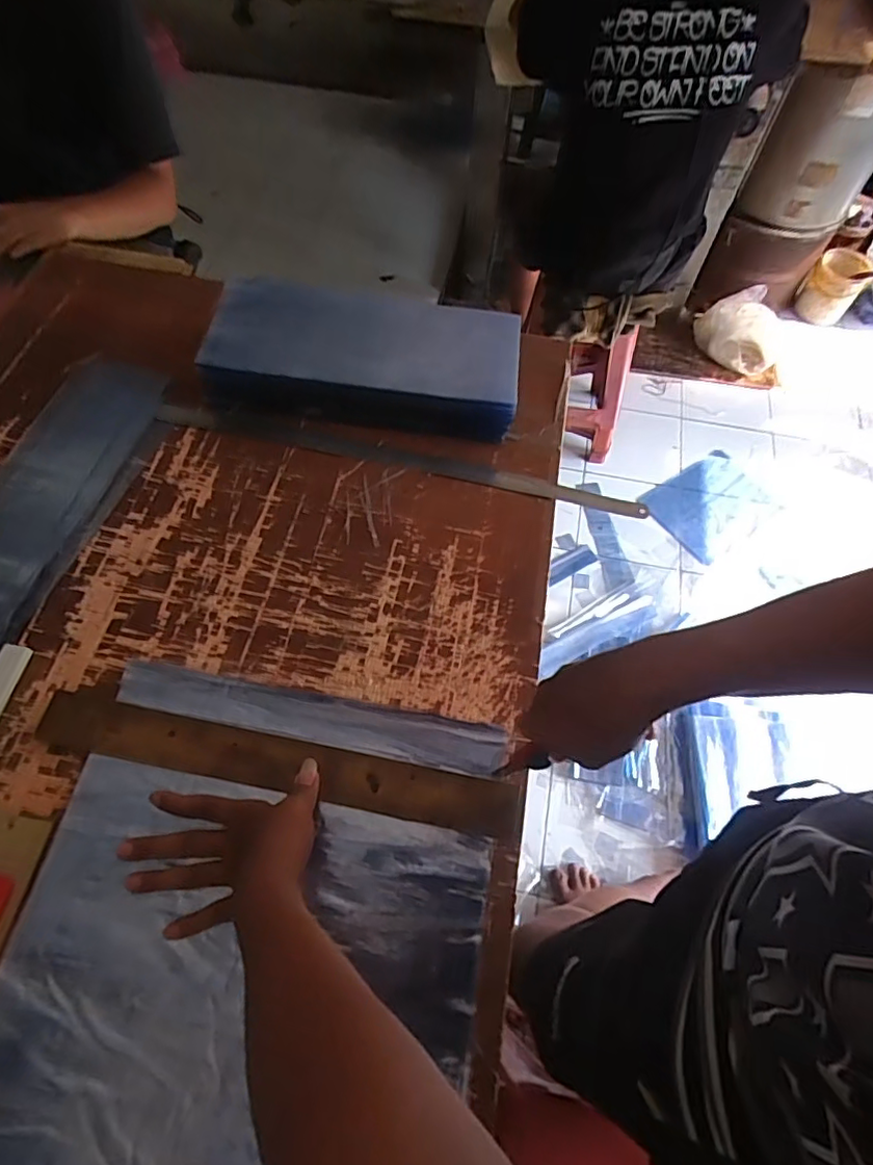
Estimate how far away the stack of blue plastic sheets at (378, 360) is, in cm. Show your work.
Edges: (204, 337), (517, 380)
Real size ≈ 39.9 cm
Apparent size = √((517 - 204)² + (380 - 337)²) = 316 px
Focal length ≈ 590 px
Distance from the camera = focal length · real size / apparent size = 590 · 39.9 / 316 = 74.5 cm
